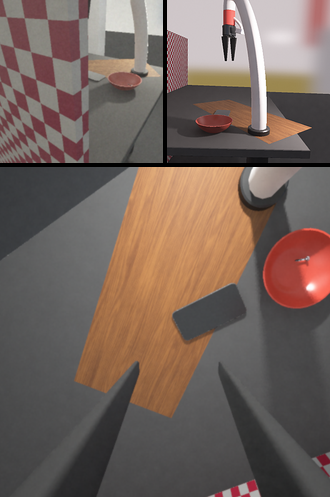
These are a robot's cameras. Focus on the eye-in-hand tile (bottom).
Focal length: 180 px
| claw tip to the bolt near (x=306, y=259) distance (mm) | 390 |
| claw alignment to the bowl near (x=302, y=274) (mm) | right 266, then up 79 |
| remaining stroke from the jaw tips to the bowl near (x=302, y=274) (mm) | 270 |
